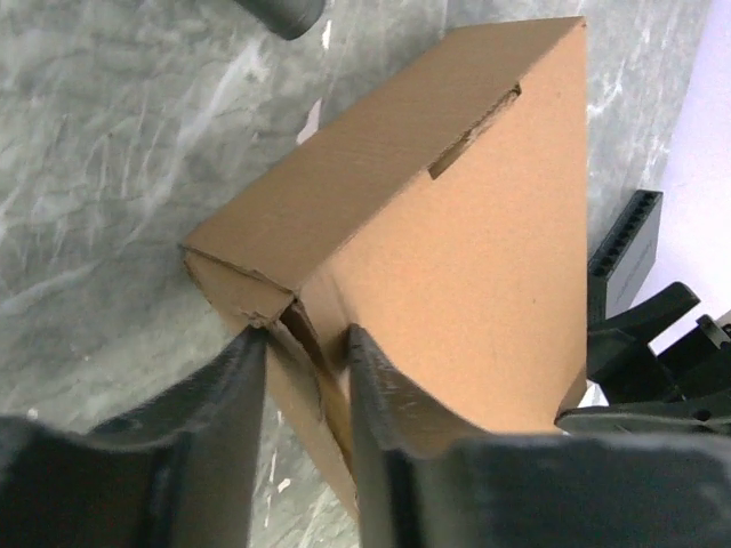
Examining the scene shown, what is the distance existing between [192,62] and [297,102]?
0.04 metres

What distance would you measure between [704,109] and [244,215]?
716 mm

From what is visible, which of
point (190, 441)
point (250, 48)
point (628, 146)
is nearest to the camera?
point (190, 441)

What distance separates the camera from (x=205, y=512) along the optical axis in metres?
0.07

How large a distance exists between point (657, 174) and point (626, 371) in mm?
338

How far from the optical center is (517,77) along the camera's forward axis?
7.22 inches

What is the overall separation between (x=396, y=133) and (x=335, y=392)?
9.2cm

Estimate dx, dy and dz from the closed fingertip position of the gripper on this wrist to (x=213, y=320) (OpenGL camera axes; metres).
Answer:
(-0.040, 0.001, -0.033)

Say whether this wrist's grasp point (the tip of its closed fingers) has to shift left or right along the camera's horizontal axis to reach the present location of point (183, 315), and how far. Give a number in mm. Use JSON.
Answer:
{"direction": "left", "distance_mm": 47}

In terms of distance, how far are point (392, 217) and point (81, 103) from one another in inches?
3.64

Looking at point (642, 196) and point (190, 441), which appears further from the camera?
point (642, 196)

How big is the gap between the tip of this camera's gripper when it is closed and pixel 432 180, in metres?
0.06

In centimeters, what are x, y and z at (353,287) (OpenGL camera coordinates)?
(-0.4, -0.4, -14.1)

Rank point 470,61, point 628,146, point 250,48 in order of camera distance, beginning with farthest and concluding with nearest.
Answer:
point 628,146
point 470,61
point 250,48

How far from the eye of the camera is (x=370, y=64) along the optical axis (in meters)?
0.21

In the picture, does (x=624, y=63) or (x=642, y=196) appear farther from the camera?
(x=642, y=196)

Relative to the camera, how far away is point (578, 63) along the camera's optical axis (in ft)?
0.71

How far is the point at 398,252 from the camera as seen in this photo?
0.15 m

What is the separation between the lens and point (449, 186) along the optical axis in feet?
0.54

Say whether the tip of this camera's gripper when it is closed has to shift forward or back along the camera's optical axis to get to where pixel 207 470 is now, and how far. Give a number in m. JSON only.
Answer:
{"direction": "back", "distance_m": 0.080}

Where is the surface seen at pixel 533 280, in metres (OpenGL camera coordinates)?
(0.079, -0.003, -0.240)

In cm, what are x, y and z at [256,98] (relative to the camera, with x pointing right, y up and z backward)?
(-3.9, 6.2, -17.1)

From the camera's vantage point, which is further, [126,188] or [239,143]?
[239,143]

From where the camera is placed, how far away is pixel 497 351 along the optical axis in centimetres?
22.8

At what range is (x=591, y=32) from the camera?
372mm

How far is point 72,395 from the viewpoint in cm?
14.7

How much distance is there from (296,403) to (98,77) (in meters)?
0.12
